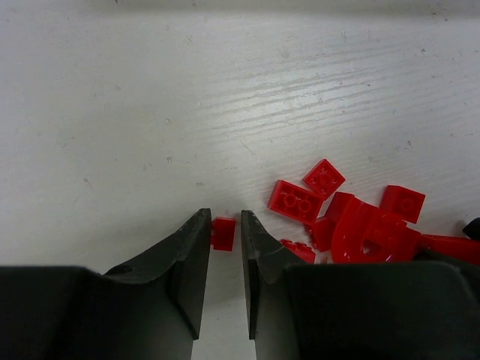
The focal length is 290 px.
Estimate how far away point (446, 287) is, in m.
0.03
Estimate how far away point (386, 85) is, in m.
0.16
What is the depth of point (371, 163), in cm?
15.8
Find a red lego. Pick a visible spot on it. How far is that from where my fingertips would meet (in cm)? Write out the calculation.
Where the fingertips would meet: pixel (230, 216), depth ≈ 14.9 cm
Red lego: pixel (290, 200), depth ≈ 14.8 cm
Ahead = object depth - fingertip depth = 14.8 - 14.9 = -0.1 cm
Right of the fingertips ≈ 3.1 cm
Down from the fingertips ≈ -0.8 cm
Straight-line distance = √(ahead² + right² + down²) = √((-0.1)² + 3.1² + (-0.8)²) = 3.2 cm
